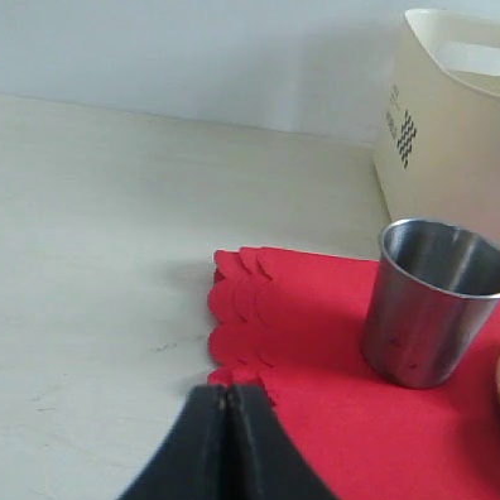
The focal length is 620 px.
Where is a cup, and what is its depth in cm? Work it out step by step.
Position in the image: (445, 277)
Edge pixels: (370, 365), (469, 231)
Span in the image = √((469 - 370)² + (365 - 231)²) = 167 px
Actual span ≈ 9.5 cm
Depth = focal length · actual span / span in the image = 620 · 9.5 / 167 = 35.3 cm
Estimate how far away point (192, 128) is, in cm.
63.8
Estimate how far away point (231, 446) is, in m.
0.10
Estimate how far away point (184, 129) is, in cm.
63.3
